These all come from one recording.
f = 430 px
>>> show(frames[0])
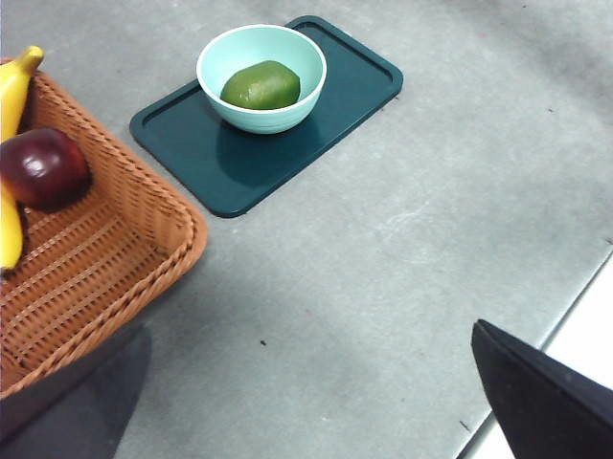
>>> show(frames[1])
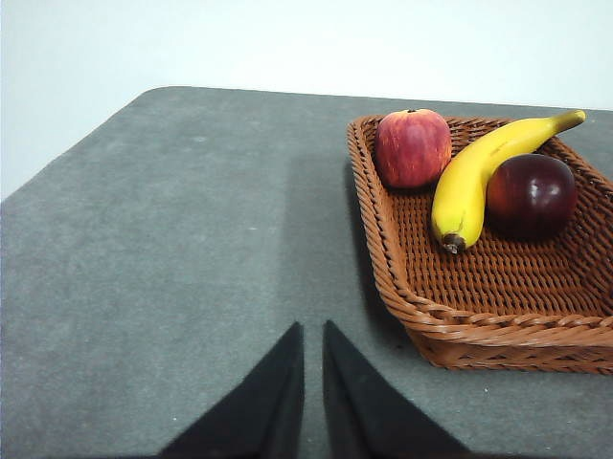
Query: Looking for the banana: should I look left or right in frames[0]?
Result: left
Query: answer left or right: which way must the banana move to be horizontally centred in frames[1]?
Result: left
